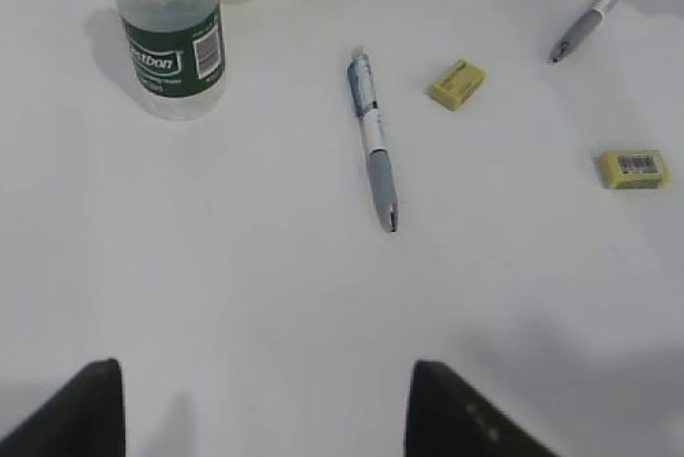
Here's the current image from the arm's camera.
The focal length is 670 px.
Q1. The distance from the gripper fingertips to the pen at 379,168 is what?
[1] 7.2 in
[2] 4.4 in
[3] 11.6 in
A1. [3]

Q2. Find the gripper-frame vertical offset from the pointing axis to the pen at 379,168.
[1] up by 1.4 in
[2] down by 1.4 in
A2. [2]

